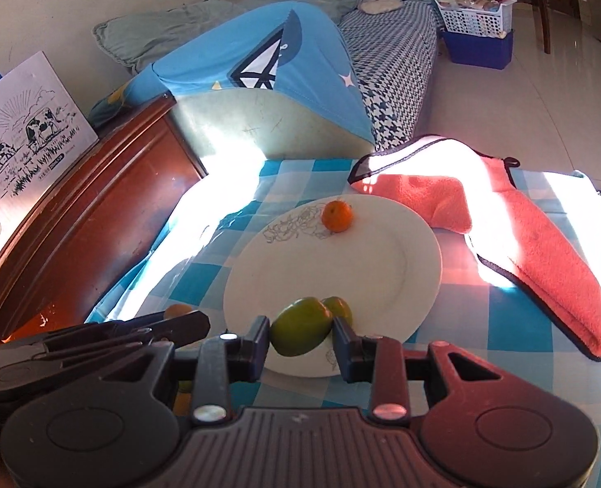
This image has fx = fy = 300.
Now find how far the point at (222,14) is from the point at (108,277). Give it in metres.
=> 0.938
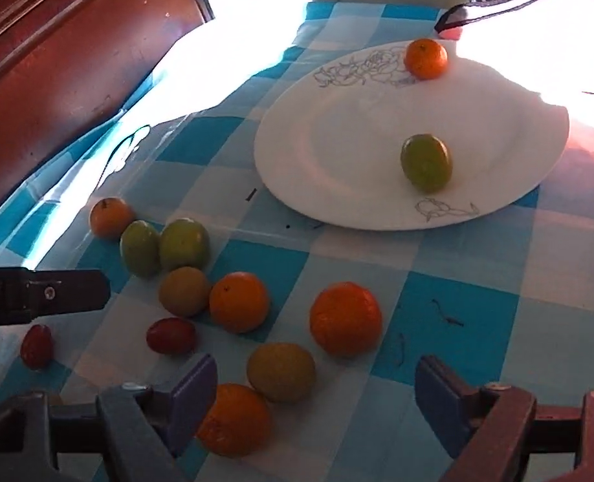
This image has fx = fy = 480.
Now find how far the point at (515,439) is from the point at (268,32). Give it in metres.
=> 0.484
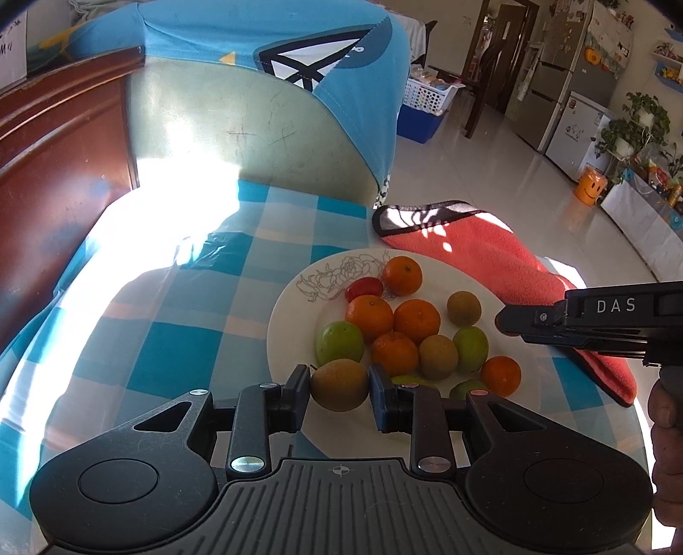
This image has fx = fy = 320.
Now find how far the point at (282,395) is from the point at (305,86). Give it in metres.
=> 0.287
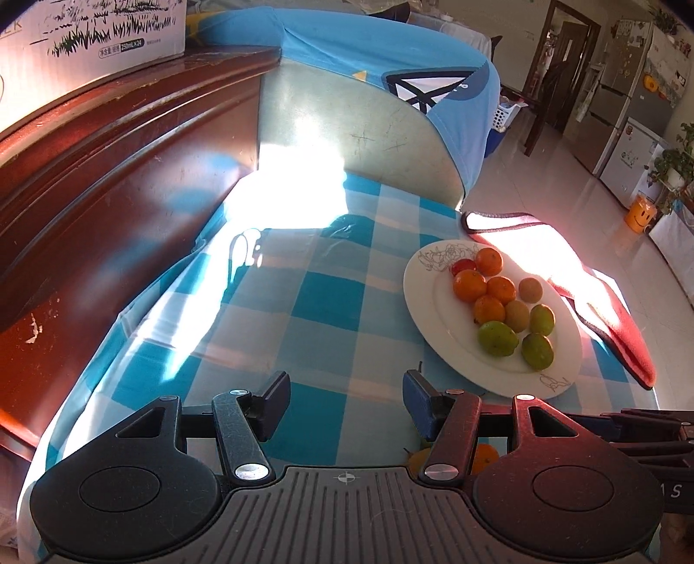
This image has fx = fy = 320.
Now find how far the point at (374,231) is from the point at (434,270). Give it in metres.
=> 0.090
